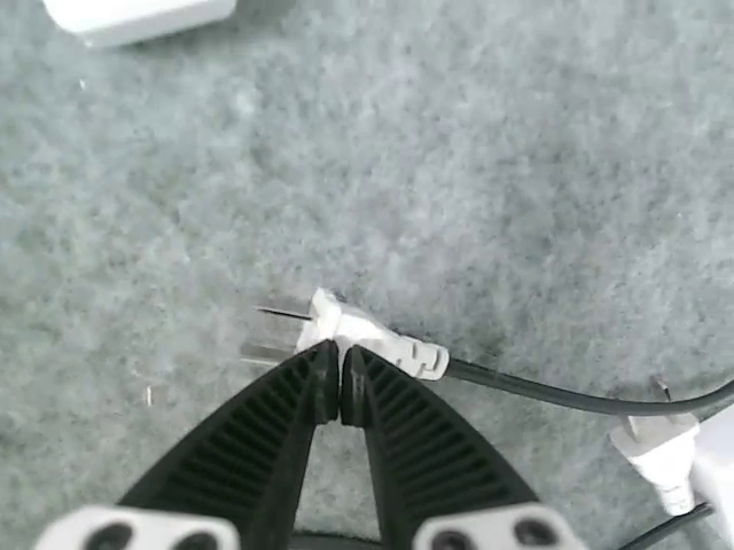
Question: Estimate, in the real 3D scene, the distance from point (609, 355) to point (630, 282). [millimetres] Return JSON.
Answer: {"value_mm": 23}

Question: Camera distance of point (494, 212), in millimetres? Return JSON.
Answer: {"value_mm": 132}

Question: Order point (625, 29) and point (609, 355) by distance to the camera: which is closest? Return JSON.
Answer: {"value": "point (625, 29)"}

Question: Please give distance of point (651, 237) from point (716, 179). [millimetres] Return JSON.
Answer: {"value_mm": 24}

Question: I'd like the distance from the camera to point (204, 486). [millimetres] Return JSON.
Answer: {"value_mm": 84}

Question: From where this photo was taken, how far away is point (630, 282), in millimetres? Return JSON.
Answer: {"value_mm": 149}

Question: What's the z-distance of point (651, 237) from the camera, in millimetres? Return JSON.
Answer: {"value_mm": 146}

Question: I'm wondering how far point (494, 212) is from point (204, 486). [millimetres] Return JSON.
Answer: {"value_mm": 90}

